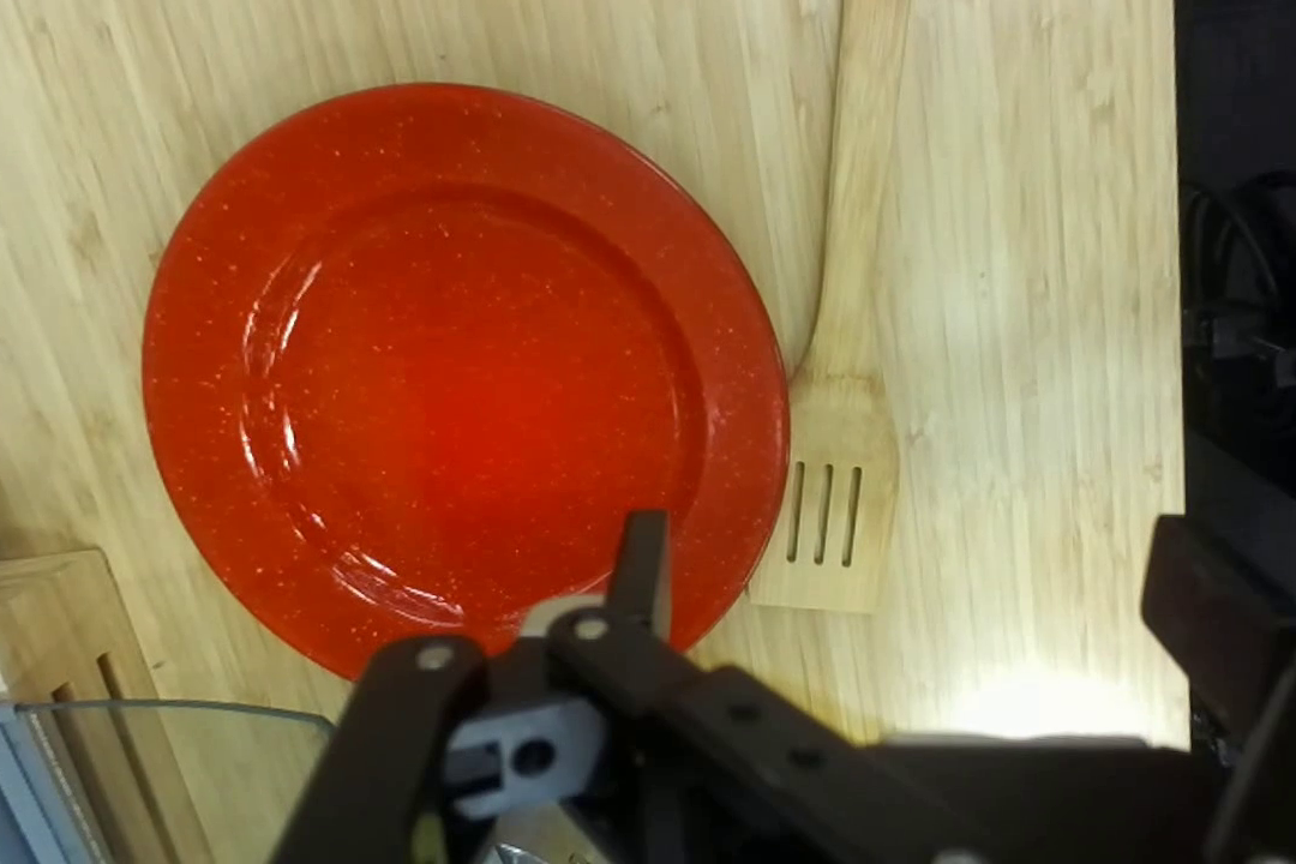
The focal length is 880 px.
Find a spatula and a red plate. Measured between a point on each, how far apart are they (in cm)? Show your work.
Spatula: at (843, 349), depth ≈ 35.1 cm
Red plate: at (463, 371), depth ≈ 36.6 cm
Offset across the image ≈ 15.6 cm
Depth offset = 36.6 - 35.1 = 1.5 cm
Total distance = sqrt(offset across the image^2 + depth offset^2) = sqrt(15.6^2 + 1.5^2) = 15.7 cm
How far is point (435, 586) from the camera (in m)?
0.392
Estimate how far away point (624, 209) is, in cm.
32.7
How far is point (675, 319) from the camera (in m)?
0.345
